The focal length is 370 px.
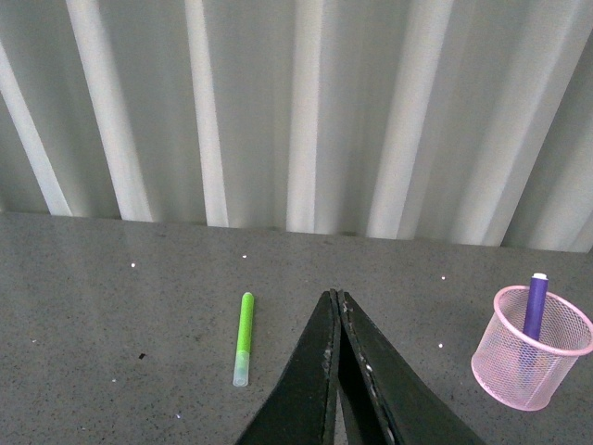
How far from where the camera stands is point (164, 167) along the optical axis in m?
0.64

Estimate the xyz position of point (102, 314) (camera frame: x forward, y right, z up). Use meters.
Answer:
(0.471, -0.249, -0.111)

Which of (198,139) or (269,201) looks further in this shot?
(269,201)

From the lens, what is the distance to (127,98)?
54.9 centimetres

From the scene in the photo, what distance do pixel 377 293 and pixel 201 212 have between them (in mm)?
355

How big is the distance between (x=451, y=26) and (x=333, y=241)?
1.181ft

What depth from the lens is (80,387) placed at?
0.38m

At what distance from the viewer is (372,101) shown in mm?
563

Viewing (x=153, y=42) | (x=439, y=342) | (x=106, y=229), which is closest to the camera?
(x=439, y=342)

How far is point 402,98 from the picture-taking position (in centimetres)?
53.3

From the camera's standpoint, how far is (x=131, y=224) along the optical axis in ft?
2.19

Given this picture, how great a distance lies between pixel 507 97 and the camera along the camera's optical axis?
0.54 meters

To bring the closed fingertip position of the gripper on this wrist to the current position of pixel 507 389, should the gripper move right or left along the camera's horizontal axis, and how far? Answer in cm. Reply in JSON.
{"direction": "right", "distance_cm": 20.9}

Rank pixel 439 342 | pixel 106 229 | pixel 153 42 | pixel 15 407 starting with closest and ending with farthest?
pixel 15 407 → pixel 439 342 → pixel 153 42 → pixel 106 229

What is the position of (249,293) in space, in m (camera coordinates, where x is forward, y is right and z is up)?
(0.500, -0.063, -0.088)

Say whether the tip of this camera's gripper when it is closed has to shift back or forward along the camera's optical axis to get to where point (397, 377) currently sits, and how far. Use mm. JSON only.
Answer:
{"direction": "back", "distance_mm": 35}

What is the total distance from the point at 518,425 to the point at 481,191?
371 millimetres

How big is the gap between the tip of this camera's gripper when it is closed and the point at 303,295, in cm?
42.6

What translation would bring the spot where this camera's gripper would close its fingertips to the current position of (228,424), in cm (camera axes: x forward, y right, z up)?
(25.3, -7.4, -16.8)

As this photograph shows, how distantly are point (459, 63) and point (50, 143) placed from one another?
63.3 cm

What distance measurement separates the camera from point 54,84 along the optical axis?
56.7cm

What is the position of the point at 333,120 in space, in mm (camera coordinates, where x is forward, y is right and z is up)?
(551, 55, 161)

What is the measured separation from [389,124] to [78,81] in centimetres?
48.7

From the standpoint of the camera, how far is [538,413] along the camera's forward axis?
380mm

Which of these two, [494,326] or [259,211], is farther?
[259,211]

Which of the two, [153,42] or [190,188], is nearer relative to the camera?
[153,42]

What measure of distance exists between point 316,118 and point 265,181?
157mm
